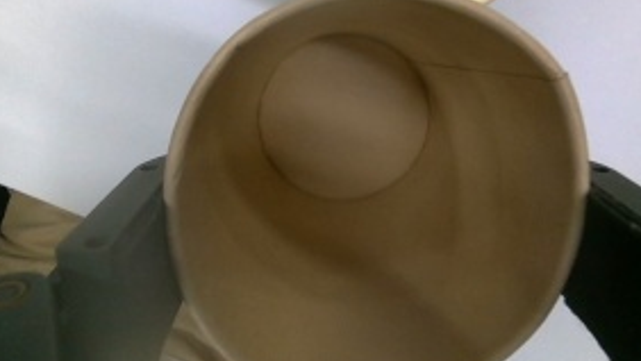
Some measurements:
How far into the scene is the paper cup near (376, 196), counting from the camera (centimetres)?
roughly 15.0 cm
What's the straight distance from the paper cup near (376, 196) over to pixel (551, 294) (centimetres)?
roughly 7.7 cm
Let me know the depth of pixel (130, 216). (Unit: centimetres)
roughly 7.0 cm
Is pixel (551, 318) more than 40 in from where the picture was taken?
no
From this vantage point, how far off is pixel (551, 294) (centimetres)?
roughly 7.6 cm
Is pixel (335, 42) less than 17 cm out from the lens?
yes
